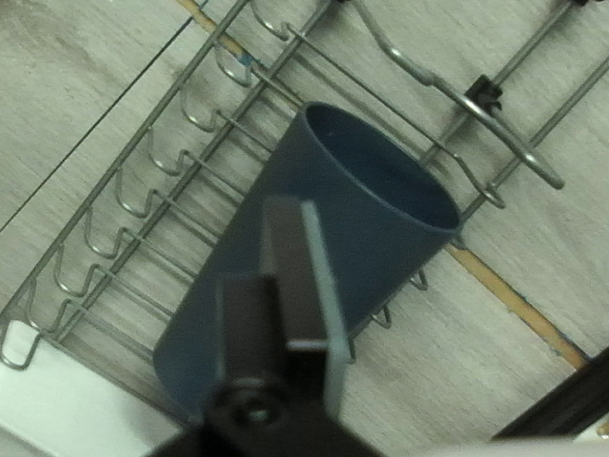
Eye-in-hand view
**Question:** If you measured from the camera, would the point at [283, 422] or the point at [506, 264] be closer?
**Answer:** The point at [283, 422].

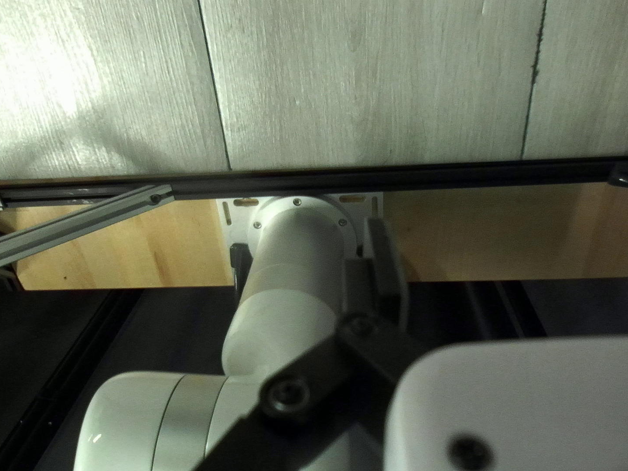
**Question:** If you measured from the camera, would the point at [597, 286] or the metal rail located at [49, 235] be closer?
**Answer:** The metal rail located at [49, 235].

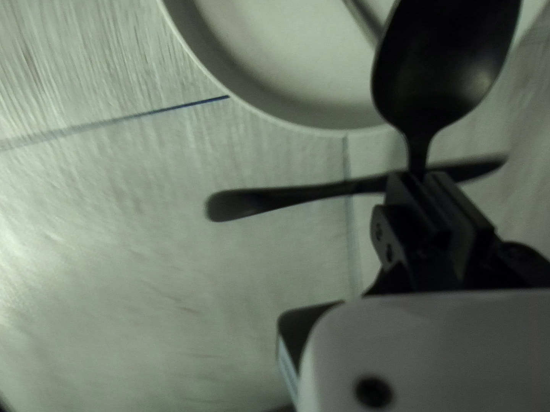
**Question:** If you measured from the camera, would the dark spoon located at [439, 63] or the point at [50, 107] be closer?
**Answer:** The dark spoon located at [439, 63].

